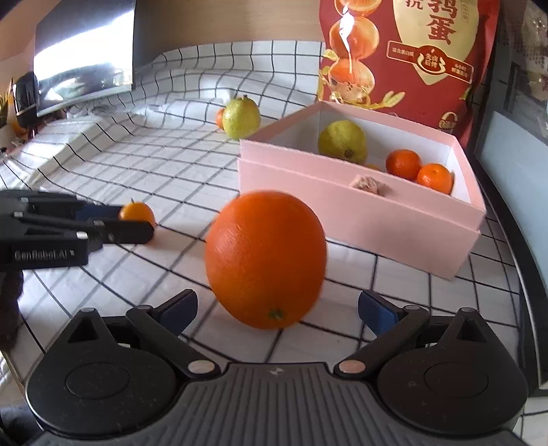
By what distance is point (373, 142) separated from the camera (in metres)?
0.318

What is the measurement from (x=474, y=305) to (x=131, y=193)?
1.184 feet

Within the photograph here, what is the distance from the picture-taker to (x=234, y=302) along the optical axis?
0.120 meters

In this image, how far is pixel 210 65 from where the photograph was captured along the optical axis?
46.7 centimetres

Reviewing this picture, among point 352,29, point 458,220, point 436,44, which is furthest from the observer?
point 352,29

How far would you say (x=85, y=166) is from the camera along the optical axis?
33.9 cm

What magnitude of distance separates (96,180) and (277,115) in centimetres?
31.8

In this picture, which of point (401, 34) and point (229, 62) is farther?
point (229, 62)

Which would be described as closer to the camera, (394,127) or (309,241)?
(309,241)

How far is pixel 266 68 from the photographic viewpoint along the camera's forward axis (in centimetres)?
43.2

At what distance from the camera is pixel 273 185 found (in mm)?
204

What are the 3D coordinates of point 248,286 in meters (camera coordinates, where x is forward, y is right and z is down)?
(0.113, -0.013, 0.025)

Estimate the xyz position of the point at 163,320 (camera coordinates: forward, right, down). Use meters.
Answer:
(0.092, -0.045, 0.036)

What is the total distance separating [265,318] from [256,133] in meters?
0.158

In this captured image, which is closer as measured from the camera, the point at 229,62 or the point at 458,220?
the point at 458,220

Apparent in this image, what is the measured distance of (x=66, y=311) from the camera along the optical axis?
141 millimetres

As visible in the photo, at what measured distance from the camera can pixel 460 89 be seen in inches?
8.70

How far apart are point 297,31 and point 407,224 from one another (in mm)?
419

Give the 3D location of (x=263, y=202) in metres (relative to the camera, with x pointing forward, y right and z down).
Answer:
(0.122, -0.006, -0.014)

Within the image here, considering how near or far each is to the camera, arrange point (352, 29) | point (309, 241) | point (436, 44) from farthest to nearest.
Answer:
point (352, 29) → point (436, 44) → point (309, 241)

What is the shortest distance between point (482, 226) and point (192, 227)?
1.014 ft

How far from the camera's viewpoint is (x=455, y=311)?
149 mm

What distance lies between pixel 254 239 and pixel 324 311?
7.5cm
